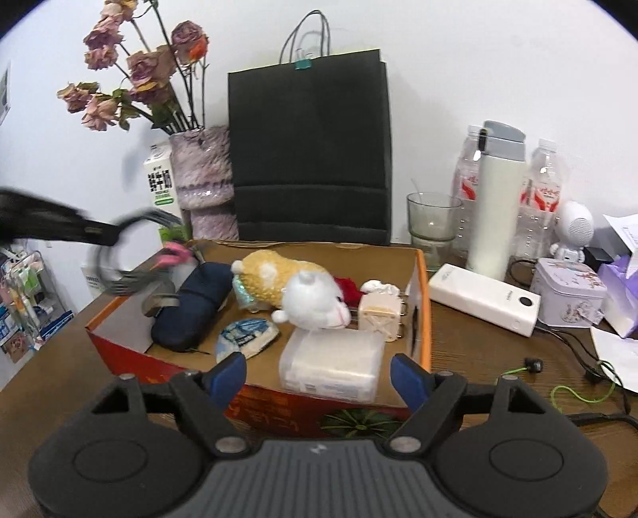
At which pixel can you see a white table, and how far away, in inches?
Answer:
This image doesn't seem to have a white table in it.
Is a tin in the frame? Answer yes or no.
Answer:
Yes
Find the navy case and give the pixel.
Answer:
(191, 307)
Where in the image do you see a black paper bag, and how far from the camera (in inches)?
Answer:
(311, 159), 15.9 in
